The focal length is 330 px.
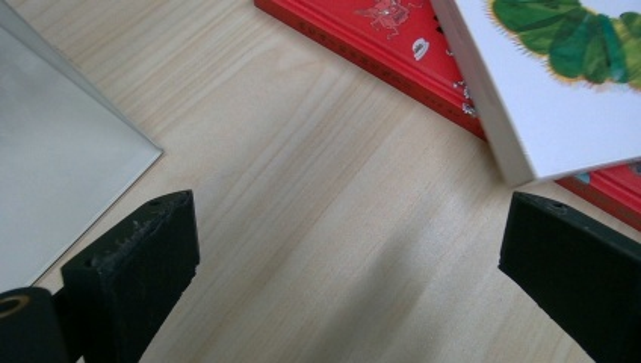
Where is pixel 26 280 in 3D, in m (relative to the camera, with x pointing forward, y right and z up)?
(0.120, -0.108, -0.036)

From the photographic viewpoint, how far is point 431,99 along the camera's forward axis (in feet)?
0.50

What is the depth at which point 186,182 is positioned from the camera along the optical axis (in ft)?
0.45

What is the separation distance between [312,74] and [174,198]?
0.10 m

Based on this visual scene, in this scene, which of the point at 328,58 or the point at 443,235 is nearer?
the point at 443,235

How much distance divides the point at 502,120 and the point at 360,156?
0.06 metres

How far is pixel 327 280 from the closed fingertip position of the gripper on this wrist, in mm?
36

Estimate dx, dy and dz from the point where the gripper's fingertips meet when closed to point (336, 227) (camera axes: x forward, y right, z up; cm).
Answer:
(2.2, -0.3, -1.1)

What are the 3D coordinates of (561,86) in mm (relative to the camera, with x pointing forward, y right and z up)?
(134, 99, 39)

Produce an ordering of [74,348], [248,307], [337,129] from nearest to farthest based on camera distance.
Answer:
[74,348] → [248,307] → [337,129]

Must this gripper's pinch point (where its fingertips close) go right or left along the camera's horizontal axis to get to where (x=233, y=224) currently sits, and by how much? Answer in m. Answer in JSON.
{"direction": "left", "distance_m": 0.045}

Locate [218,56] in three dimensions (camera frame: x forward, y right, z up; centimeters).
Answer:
(15.7, -4.9, 6.0)

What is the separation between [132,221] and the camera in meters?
0.07

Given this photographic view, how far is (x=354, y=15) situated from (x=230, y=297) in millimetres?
138

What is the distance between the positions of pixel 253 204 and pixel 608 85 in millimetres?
156

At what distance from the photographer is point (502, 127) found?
0.439ft

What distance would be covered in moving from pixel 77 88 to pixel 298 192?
10.9 cm

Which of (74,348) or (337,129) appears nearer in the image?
(74,348)

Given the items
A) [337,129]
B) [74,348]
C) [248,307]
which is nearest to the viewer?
[74,348]

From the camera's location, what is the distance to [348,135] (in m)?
0.15

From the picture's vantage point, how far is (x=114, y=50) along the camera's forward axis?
0.507 feet

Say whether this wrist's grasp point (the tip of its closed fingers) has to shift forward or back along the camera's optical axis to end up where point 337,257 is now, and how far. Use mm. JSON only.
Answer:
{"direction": "forward", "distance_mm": 18}

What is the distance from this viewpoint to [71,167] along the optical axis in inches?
5.28

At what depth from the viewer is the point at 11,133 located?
0.14 m

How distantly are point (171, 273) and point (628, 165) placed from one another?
183 mm

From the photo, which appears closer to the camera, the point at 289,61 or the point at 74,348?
the point at 74,348

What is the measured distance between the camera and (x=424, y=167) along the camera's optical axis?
14.6cm
